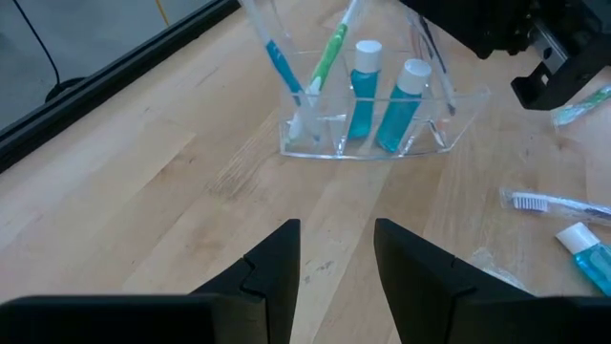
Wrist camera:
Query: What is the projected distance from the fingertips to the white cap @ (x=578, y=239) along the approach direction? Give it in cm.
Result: 13.0 centimetres
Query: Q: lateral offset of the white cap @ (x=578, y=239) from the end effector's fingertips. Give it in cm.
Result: 21.9 centimetres right
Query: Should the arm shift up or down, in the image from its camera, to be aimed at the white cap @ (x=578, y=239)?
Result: down
